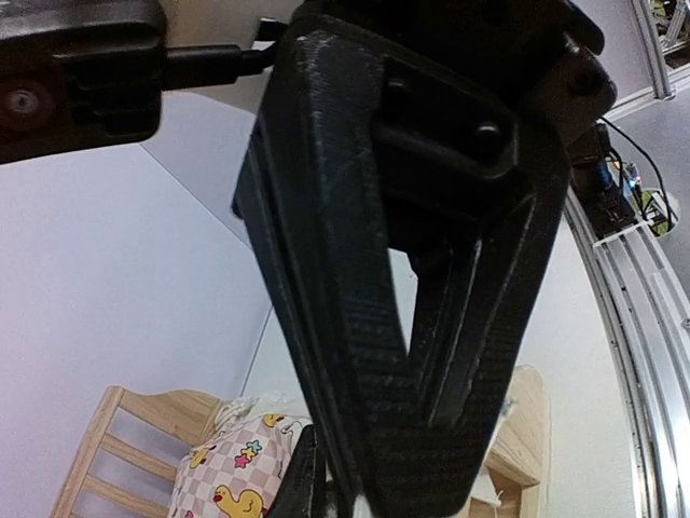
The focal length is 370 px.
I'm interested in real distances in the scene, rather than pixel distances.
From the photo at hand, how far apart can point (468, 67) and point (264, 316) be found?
36.89 inches

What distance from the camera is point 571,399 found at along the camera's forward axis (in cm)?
33.9

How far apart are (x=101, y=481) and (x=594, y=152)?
0.85m

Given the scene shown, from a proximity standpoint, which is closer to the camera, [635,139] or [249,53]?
[249,53]

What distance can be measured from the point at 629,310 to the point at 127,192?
37.14 inches

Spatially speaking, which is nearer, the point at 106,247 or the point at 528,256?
the point at 528,256

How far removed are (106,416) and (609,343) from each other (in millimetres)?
693

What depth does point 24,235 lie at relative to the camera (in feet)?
1.69

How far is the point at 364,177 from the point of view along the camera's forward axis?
4.9 centimetres

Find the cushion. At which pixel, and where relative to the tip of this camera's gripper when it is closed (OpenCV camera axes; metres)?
(231, 475), offset (-0.093, 0.148, 0.188)

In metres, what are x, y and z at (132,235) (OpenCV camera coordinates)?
(-0.444, -0.037, 0.719)

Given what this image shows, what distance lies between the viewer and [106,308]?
2.019ft

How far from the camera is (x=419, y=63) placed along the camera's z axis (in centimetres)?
5.6

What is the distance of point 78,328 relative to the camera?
0.55 metres

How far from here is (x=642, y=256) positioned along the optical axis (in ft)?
1.20

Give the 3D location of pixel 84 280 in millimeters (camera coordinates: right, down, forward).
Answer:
(-486, 53, 598)

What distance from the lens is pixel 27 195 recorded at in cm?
53.8

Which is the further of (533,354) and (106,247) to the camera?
(106,247)
